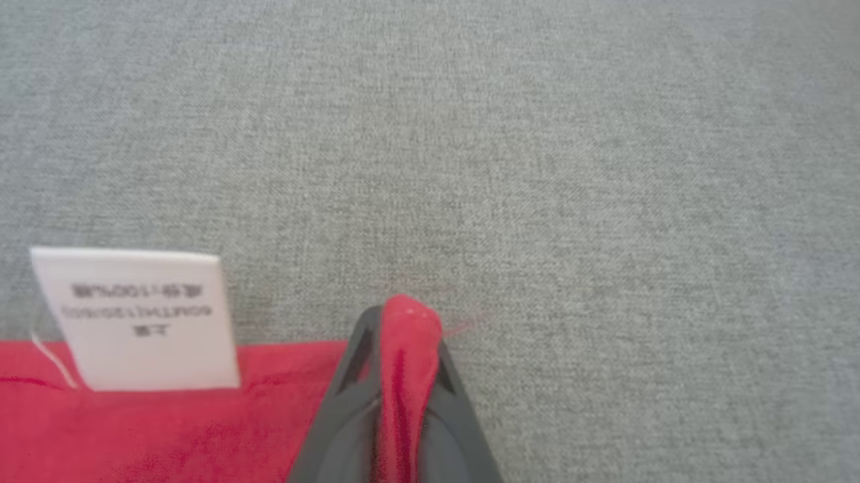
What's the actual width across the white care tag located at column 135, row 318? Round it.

3 centimeters

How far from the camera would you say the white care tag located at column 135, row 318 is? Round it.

8 centimeters

